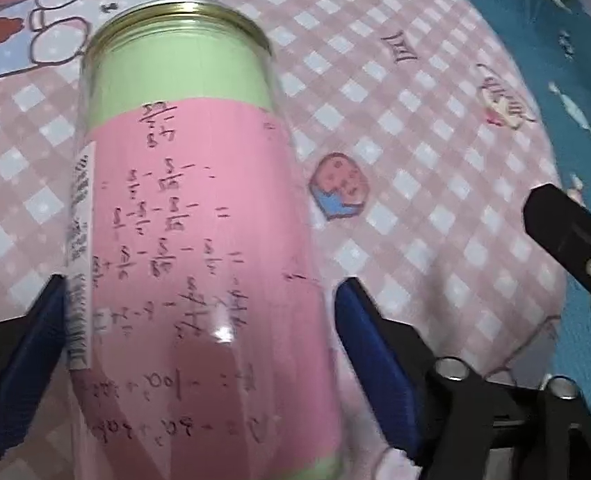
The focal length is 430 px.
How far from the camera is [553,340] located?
0.193 m

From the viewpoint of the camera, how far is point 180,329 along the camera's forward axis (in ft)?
0.259

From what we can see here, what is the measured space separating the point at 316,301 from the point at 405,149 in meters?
0.130

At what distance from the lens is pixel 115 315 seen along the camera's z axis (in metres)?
0.081

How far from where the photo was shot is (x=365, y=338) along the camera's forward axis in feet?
0.312

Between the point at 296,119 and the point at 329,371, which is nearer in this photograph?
the point at 329,371

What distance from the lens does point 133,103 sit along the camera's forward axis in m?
0.093

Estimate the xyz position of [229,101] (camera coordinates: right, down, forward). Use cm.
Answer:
(-1.5, -3.3, 9.8)

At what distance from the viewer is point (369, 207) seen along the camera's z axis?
18.4 centimetres

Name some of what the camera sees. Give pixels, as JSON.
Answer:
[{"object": "tall clear cup", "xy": [197, 252]}]

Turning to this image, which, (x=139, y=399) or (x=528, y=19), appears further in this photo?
(x=528, y=19)

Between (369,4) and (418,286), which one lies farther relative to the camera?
(369,4)

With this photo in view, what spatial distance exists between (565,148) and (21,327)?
93.3 cm

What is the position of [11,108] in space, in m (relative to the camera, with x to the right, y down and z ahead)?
(-0.119, -0.053, 0.146)

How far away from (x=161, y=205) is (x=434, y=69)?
211 mm

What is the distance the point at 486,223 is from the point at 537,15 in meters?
1.177

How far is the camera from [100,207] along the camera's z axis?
8.9cm

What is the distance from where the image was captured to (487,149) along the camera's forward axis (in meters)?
0.225
